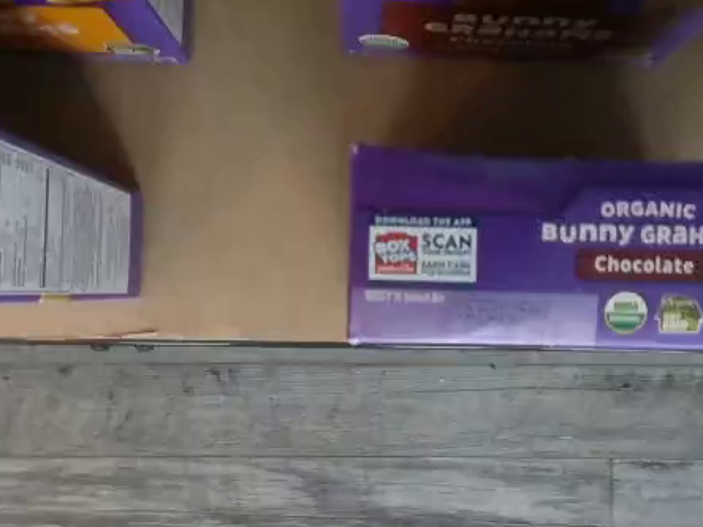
Question: Measured from the camera, is the spot at (642, 478) farther than the spot at (567, 277)?
Answer: Yes.

Question: Find the distance between the spot at (16, 242) and the spot at (40, 504).
Answer: 259 mm.

Question: Compare the depth of the spot at (217, 515) and the spot at (645, 326); which is closer to the camera?
Answer: The spot at (645, 326).

